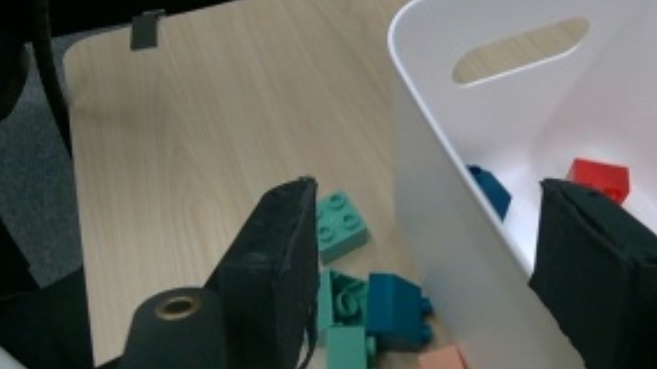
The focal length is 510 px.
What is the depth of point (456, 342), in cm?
25.1
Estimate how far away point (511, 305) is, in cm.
15.8
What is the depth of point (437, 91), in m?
0.256
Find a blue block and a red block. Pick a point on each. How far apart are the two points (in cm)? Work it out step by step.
Blue block: pixel (398, 326), depth ≈ 25.3 cm
Red block: pixel (602, 177), depth ≈ 29.3 cm
Difference across the image ≈ 14.2 cm
Depth difference = 29.3 - 25.3 = 4.0 cm
Total distance = sqrt(difference across the image^2 + depth difference^2) = sqrt(14.2^2 + 4.0^2) = 14.8 cm
